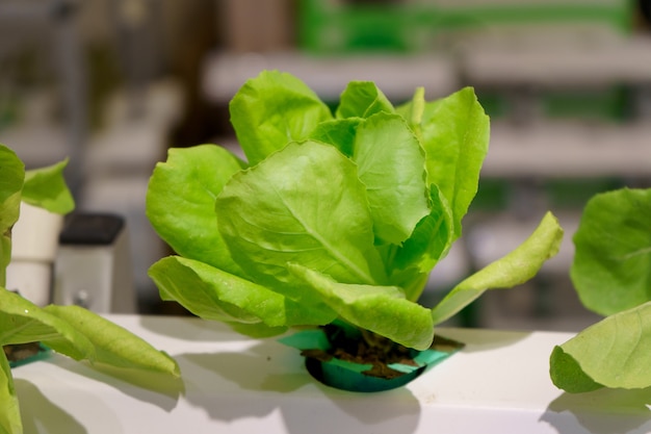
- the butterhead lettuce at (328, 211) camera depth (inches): 20
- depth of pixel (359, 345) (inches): 22
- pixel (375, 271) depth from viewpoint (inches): 21
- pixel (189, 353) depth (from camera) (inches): 23
